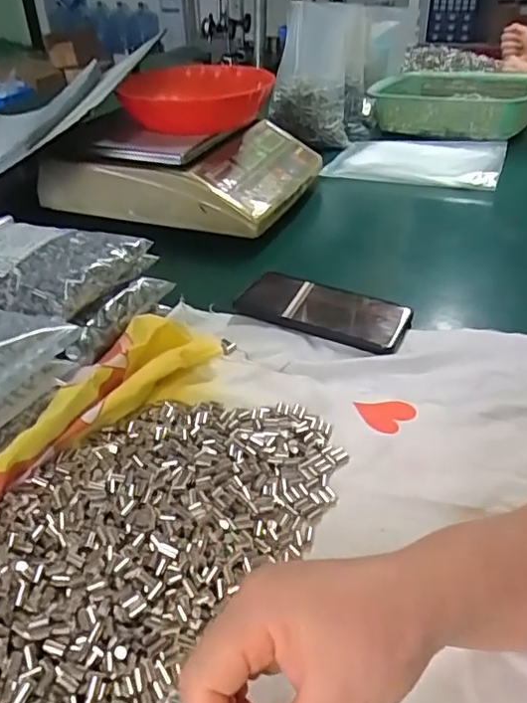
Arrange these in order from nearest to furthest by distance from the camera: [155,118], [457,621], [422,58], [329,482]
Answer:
1. [457,621]
2. [329,482]
3. [155,118]
4. [422,58]

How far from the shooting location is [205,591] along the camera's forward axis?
1.074 feet

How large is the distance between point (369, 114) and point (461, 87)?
0.572 ft

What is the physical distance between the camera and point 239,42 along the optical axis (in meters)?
1.591

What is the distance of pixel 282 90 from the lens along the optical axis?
3.222ft

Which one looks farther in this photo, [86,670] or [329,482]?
[329,482]

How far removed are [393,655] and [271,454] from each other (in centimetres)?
20.0

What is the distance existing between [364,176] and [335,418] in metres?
0.547

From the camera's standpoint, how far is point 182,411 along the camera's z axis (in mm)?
450

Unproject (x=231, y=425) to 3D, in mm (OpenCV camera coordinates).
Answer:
(-24, 56, 438)

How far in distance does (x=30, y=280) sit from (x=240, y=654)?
0.336m

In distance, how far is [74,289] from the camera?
17.76 inches

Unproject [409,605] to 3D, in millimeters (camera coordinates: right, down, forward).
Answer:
(58, 100, 229)

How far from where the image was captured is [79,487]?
1.225 feet

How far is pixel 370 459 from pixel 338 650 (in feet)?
0.663

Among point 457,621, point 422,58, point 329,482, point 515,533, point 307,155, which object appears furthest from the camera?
point 422,58

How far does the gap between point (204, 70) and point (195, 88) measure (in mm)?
33

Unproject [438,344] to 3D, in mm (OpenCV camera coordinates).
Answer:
(157, -6, 514)

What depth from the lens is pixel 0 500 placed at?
37.5cm

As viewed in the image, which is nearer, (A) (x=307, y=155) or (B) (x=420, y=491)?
(B) (x=420, y=491)

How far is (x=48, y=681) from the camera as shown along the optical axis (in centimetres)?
28.3

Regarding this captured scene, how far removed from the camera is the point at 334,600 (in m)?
0.228

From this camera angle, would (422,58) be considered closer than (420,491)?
No
